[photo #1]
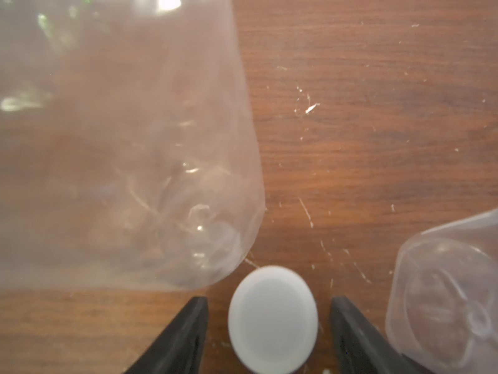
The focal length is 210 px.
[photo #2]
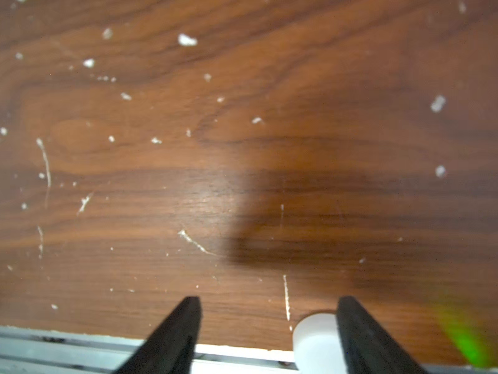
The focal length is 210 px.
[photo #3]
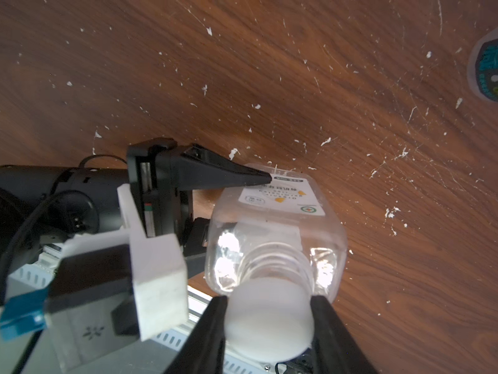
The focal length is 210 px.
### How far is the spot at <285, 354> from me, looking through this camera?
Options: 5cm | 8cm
8cm

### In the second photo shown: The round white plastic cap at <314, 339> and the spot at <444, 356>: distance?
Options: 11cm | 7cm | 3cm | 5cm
7cm

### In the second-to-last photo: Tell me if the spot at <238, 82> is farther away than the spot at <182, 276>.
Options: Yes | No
No

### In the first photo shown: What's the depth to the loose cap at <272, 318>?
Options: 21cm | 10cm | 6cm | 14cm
10cm

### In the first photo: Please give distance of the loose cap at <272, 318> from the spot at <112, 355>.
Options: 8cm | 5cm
8cm

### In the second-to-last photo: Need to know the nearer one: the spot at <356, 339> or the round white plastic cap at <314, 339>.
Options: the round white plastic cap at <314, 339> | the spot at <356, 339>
the spot at <356, 339>

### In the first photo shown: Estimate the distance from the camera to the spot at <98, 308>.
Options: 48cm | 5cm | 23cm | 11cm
11cm

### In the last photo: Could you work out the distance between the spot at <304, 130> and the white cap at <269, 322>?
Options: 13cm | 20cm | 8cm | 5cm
20cm

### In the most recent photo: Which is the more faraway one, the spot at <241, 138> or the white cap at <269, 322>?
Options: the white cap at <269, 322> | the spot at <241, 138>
the spot at <241, 138>

